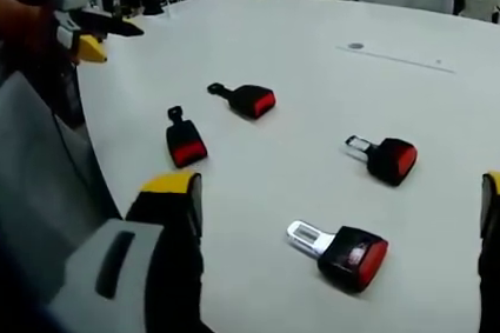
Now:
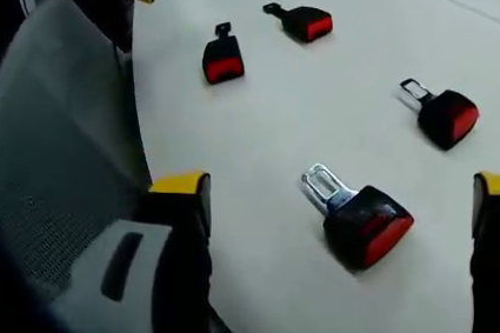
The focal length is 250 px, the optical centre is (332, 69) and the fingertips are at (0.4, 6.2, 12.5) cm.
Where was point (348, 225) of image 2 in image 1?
[338, 260]
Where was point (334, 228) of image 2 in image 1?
[327, 266]
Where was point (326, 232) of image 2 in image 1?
[320, 270]
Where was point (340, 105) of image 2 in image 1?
[299, 169]
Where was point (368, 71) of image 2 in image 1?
[315, 135]
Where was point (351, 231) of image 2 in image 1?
[341, 264]
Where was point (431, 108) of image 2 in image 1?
[376, 156]
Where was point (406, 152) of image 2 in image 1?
[363, 194]
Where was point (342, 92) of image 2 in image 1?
[298, 158]
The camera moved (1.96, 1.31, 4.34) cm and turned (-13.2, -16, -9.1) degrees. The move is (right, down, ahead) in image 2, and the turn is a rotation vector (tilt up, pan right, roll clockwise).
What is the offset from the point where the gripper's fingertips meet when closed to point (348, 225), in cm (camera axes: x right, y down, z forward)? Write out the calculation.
Match in image 1: (338, 260)
Lens distortion: too large to triangulate
Depth by eye ≈ 13.3 cm
Right of the camera ≈ 1.0 cm
Down from the camera ≈ 9.7 cm
Offset = (right, down, depth) - fingertips = (1.0, 9.7, 13.3) - (0.4, 6.2, 12.5) = (0.6, 3.5, 0.8) cm
Between the fingers? no
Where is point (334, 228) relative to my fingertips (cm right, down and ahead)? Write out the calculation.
Match in image 1: (327, 266)
Lens distortion: too large to triangulate
Depth by eye ≈ 13.5 cm
Right of the camera ≈ 0.1 cm
Down from the camera ≈ 10.1 cm
Offset = (right, down, depth) - fingertips = (0.1, 10.1, 13.5) - (0.4, 6.2, 12.5) = (-0.3, 3.9, 1.0) cm
Between the fingers? no
